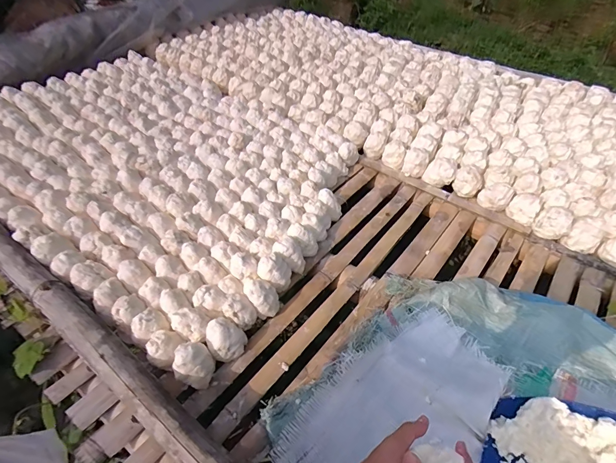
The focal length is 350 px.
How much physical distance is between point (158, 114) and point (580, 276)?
1334mm

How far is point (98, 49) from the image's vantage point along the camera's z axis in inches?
56.19

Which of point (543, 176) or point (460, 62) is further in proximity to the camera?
point (460, 62)

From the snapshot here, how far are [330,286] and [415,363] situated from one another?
0.26m

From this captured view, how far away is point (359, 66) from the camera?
1.53m

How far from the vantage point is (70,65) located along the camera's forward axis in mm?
1419

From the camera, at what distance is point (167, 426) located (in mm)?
524

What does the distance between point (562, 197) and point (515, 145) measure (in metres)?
0.25

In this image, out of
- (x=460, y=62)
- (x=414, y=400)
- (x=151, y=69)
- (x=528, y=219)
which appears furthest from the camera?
(x=460, y=62)

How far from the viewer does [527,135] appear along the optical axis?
3.891 feet

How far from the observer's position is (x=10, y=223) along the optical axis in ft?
2.58

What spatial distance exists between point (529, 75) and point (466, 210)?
91.5cm

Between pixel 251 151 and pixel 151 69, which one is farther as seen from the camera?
pixel 151 69

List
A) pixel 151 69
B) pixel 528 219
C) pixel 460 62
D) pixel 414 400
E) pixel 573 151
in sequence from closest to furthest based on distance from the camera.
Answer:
pixel 414 400 → pixel 528 219 → pixel 573 151 → pixel 151 69 → pixel 460 62

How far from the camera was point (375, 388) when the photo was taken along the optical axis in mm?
646

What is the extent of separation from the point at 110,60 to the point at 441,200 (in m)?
1.42

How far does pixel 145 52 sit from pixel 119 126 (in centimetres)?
61.3

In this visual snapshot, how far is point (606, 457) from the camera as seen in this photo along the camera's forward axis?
20.98 inches

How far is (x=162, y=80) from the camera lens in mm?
1357

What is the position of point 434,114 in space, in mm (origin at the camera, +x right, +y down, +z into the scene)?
(470, -435, 1294)

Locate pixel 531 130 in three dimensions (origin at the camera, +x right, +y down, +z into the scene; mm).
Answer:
(773, -348, 1205)

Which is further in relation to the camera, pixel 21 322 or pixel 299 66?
pixel 299 66

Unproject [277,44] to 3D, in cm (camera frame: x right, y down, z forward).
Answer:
(-14.4, -88.3, 165.0)
